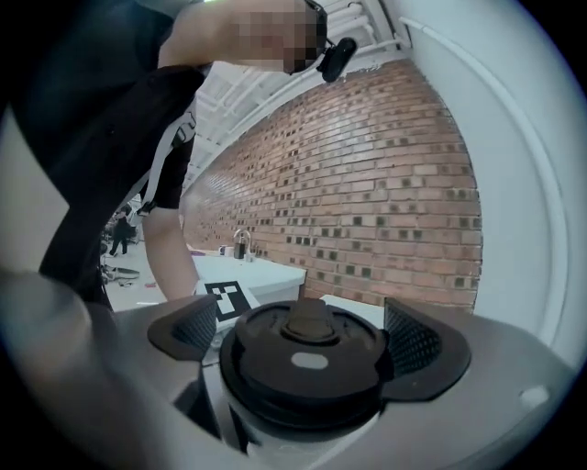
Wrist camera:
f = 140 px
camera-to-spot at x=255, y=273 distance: 70.7 centimeters
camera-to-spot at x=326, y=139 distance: 80.4 centimeters
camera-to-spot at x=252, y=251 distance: 110.8 centimeters
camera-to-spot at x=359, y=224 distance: 62.5 centimeters
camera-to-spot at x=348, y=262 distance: 63.4 centimeters
